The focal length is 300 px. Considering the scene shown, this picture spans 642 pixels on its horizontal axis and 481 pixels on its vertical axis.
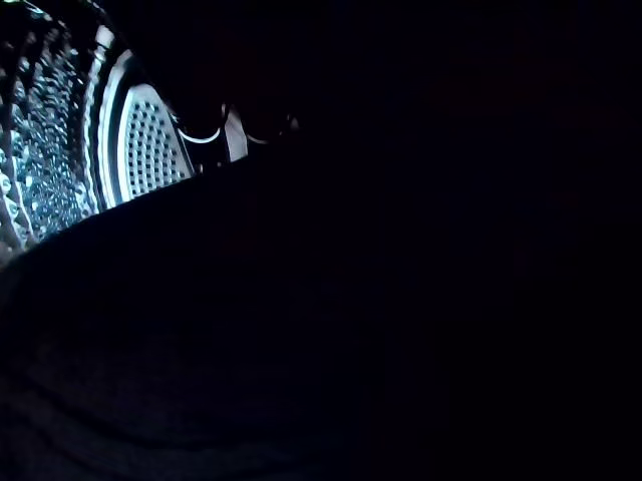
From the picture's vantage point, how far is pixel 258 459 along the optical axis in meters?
0.039

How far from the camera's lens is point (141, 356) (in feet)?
0.153

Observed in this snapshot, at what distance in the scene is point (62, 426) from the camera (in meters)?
0.041

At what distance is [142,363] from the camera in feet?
0.152

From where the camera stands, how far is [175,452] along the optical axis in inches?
1.55

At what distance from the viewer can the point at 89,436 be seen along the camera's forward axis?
0.132 ft

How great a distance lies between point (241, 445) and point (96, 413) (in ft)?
0.069

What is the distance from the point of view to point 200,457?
39mm

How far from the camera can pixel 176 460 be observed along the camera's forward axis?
3.9cm

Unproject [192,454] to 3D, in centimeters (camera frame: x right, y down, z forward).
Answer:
(-1.7, 2.6, 3.9)

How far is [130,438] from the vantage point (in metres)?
0.040

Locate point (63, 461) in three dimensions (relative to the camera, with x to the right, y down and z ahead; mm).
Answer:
(-34, 27, 38)

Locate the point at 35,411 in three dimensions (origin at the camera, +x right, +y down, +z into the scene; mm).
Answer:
(-40, 22, 41)

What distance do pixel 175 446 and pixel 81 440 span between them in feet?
0.042
